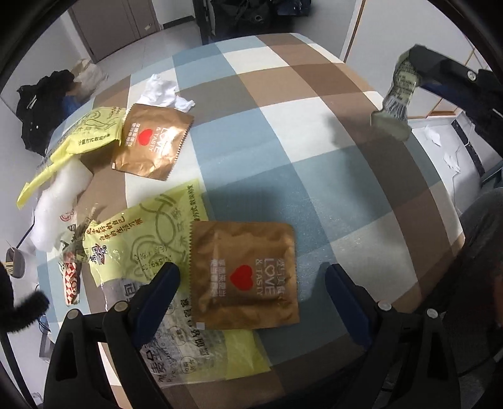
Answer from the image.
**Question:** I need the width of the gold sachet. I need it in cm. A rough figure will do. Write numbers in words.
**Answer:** Six centimetres.

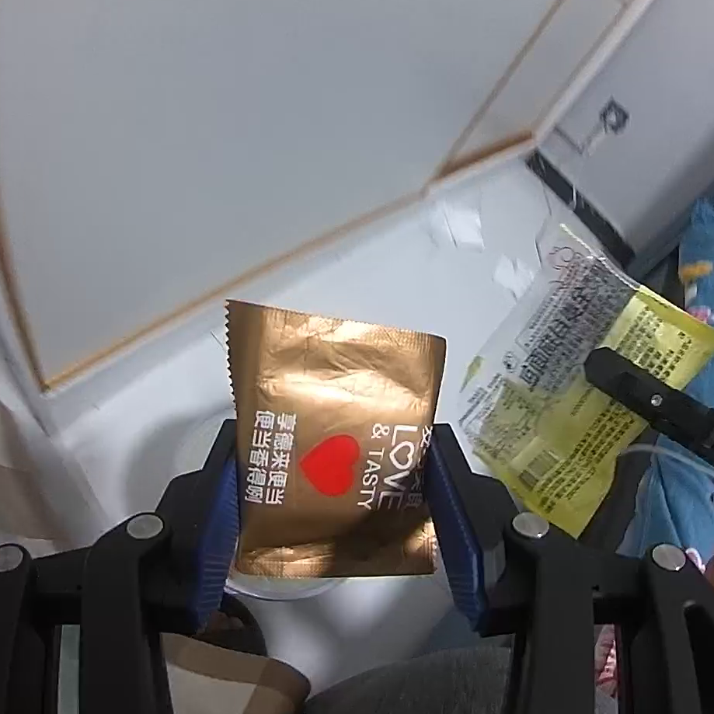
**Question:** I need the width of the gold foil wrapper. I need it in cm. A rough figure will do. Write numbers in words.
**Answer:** Four centimetres.

